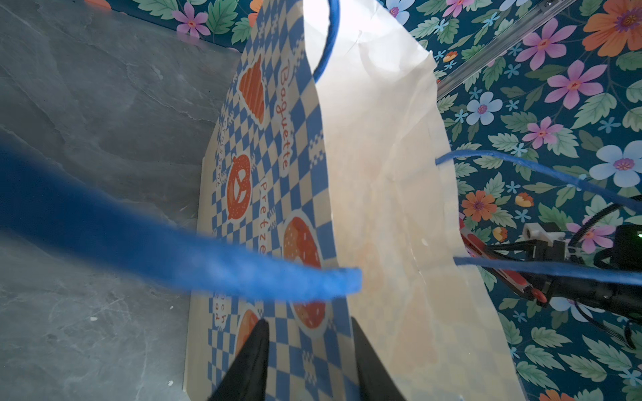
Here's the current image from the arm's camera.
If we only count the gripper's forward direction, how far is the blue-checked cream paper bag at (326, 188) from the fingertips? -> 8 mm
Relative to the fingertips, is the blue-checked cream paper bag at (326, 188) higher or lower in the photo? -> higher
